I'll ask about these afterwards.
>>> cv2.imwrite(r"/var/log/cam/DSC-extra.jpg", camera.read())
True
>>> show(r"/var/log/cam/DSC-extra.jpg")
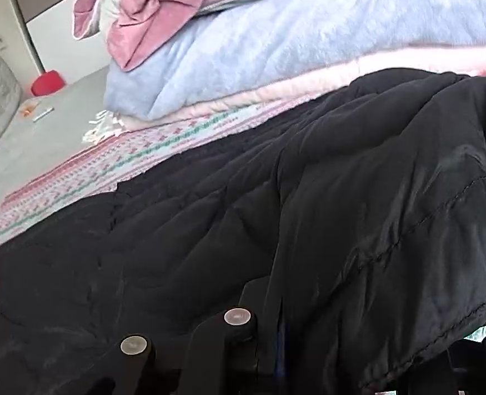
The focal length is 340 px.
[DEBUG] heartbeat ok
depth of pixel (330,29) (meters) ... 0.438
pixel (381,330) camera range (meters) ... 0.074
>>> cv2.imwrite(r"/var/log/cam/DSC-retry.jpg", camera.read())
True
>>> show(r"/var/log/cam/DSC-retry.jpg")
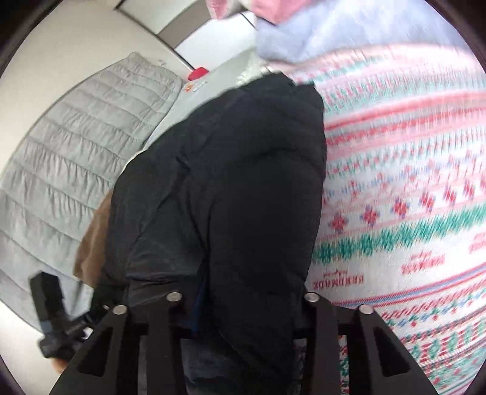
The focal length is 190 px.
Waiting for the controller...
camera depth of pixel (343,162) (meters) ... 0.189
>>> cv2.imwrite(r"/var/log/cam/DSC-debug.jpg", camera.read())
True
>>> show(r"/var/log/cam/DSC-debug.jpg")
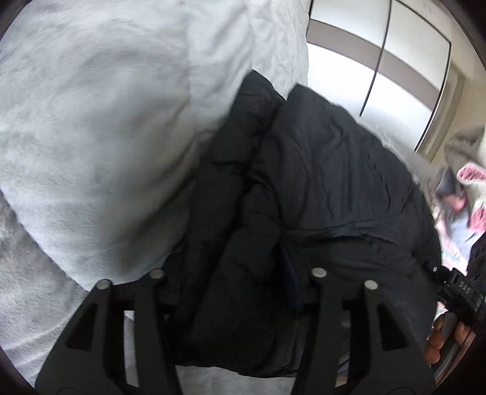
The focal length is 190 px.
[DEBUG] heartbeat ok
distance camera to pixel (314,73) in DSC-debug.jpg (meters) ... 1.666
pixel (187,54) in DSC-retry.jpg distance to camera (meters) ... 1.505
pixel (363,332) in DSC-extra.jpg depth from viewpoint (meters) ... 0.077
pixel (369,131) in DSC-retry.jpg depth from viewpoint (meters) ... 0.183
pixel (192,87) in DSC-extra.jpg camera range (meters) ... 0.540
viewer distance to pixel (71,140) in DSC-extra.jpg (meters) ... 0.777
